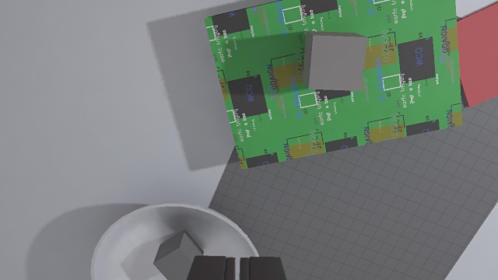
[request] Which one is deeper in the image, the bowl at (155, 228) or the block at (333, 61)?
[reply] The bowl.
[request] Tell which is farther away: the surface at (377, 203) or the surface at (423, 10).
[reply] The surface at (377, 203).
[request] Tell me which of the surface at (126, 267) and the book at (334, 120) sits nearer to the lens.
[reply] The book at (334, 120).
[request] Need the closer of the surface at (388, 174) and the surface at (446, 12) to the camera.
[reply] The surface at (446, 12).
[request] Give the 3D distance separating the surface at (156, 50) and the bowl at (155, 228). Measure in inches. No need to be exact.
[reply] 7 inches.
[request] What distance is the surface at (30, 23) from the camera at? Measure in inches. No need to be exact.
[reply] 15 inches.
[request] How far is the surface at (156, 50) from where the picture was taken? Measure in inches. No need to be exact.
[reply] 15 inches.
[request] how far is the surface at (423, 10) from the block at (333, 61) in real life
Measure in inches. No need to be exact.
[reply] 4 inches.
